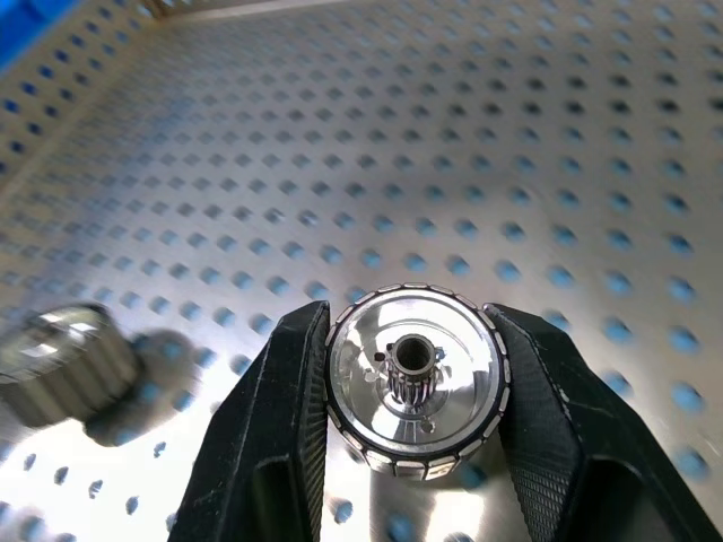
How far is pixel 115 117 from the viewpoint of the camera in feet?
0.832

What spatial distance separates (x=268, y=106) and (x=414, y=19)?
0.091 metres

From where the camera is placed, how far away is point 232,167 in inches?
8.08

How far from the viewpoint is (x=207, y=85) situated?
250mm

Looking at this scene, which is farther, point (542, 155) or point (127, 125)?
point (127, 125)

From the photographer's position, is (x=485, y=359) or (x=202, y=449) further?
(x=485, y=359)

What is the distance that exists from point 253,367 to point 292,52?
0.725 feet

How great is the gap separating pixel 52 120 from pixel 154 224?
0.449 ft

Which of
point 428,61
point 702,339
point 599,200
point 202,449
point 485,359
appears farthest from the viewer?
point 428,61

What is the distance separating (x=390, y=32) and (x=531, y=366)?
0.703ft

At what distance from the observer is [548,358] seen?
0.073 m

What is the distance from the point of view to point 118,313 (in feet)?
0.570

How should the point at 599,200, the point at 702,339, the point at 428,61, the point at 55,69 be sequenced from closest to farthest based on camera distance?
the point at 702,339
the point at 599,200
the point at 428,61
the point at 55,69

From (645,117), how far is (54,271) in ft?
0.822

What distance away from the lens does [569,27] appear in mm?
201

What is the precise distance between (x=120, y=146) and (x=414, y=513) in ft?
0.751

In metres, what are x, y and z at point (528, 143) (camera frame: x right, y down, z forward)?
(0.065, -0.050, 0.170)

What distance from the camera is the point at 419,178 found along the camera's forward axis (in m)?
0.174

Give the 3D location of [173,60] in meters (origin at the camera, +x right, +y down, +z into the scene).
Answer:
(-0.115, -0.133, 0.275)

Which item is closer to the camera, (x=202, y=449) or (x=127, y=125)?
(x=202, y=449)

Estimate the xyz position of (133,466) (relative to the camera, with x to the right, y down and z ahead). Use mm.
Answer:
(-70, 61, 138)

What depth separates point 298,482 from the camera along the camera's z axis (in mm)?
60

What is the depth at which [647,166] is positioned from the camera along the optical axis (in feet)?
0.499
